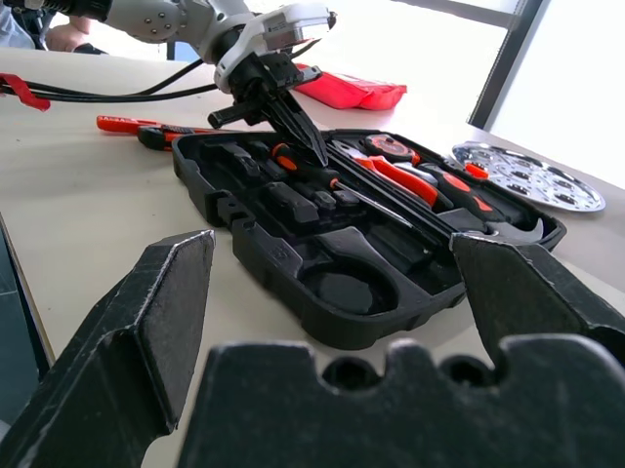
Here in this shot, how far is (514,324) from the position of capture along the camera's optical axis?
0.243ft

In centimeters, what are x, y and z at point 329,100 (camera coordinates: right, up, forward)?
(3.6, 21.8, 63.9)

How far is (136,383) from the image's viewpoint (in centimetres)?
6.1

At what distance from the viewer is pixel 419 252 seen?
277 millimetres

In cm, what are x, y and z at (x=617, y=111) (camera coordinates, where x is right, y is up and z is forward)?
(60.4, 23.3, 73.7)

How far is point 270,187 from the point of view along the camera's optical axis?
11.29 inches

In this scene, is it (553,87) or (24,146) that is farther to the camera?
(553,87)

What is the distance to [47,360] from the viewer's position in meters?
0.17

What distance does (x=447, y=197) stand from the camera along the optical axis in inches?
13.86

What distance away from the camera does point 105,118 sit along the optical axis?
0.37 metres

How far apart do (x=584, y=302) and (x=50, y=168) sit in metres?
0.35

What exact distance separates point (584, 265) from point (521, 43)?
0.69m

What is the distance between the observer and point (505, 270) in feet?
0.26

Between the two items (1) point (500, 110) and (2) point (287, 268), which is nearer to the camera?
(2) point (287, 268)

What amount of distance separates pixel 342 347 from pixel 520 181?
413mm

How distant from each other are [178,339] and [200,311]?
18 millimetres

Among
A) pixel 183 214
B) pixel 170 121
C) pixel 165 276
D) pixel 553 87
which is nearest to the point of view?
pixel 165 276

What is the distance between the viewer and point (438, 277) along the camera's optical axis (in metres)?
0.26

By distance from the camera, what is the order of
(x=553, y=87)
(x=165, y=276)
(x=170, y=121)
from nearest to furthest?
1. (x=165, y=276)
2. (x=170, y=121)
3. (x=553, y=87)

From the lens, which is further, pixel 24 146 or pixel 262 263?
pixel 24 146

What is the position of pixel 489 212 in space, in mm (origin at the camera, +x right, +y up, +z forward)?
(158, 17, 330)

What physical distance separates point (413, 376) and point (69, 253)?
238mm

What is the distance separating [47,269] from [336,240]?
171 mm
